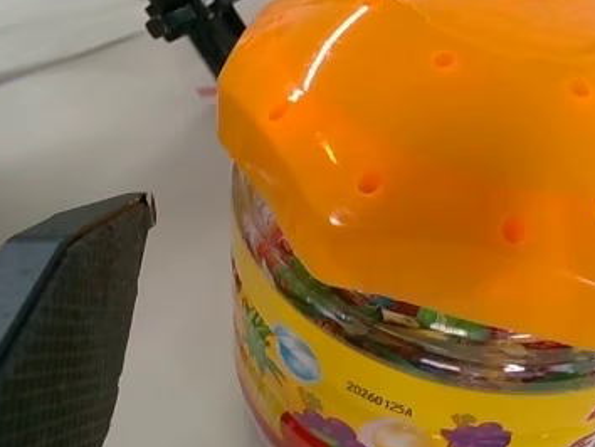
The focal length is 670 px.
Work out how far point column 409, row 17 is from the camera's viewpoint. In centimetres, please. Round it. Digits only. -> 14
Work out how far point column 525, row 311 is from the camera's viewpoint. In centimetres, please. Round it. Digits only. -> 12
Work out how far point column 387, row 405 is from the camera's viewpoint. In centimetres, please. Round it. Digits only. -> 15
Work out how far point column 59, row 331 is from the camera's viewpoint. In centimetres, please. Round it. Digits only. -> 7
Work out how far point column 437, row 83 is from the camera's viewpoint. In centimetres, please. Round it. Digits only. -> 13
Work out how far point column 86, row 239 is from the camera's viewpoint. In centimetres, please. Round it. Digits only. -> 8
